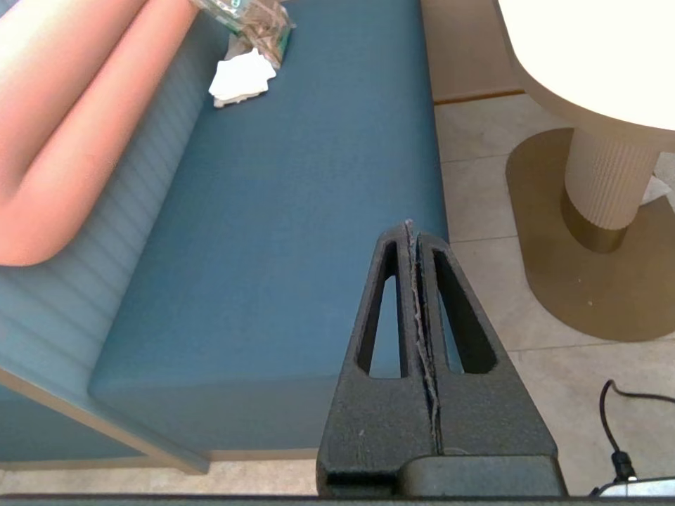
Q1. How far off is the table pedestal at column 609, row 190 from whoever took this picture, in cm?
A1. 96.0 cm.

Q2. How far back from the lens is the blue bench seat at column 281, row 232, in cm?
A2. 78.7 cm.

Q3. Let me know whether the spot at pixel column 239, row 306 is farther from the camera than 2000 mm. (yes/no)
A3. No.

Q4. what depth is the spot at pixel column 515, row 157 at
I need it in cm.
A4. 133.6 cm.

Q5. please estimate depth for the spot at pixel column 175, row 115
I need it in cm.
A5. 100.1 cm.

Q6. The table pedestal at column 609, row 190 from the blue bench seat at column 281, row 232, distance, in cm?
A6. 71.7 cm.

